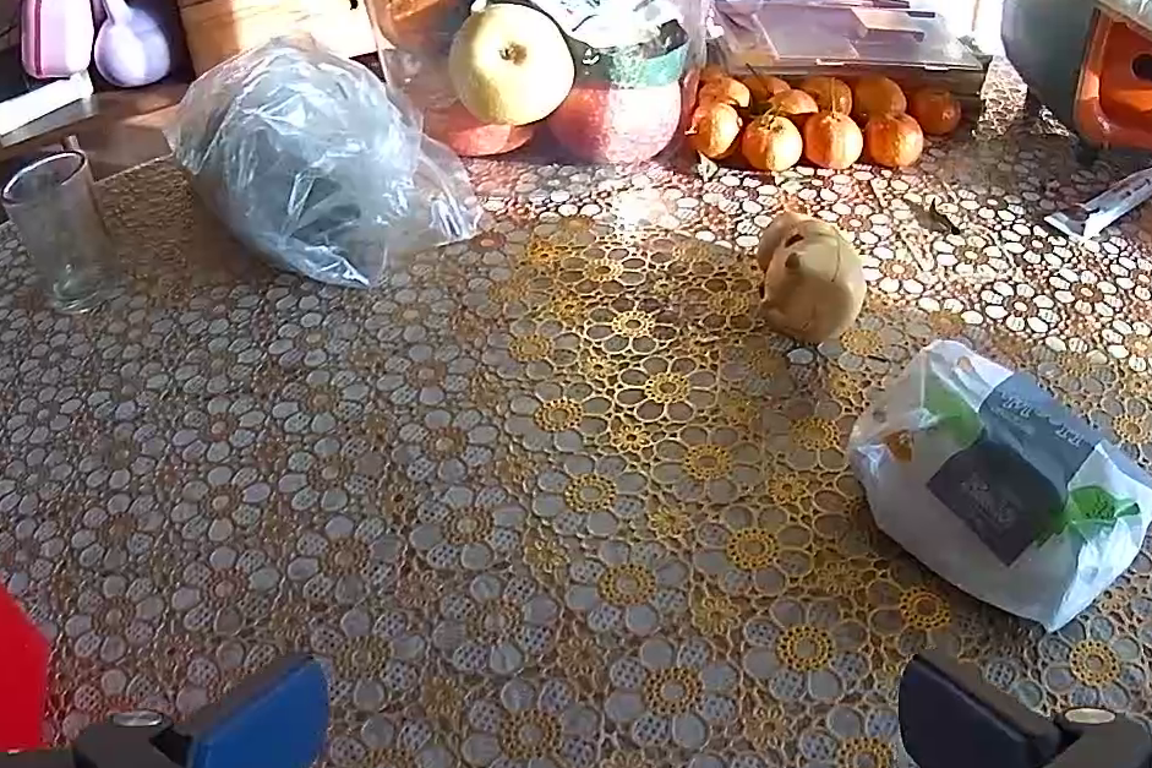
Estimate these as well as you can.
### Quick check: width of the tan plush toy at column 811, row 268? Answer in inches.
I'd put it at 1.7 in.

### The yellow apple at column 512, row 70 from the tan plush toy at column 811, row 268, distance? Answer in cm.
About 19.6 cm apart.

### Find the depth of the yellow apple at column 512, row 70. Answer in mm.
Looks like 452 mm.

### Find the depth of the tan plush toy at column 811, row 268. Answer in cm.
It's 38.3 cm away.

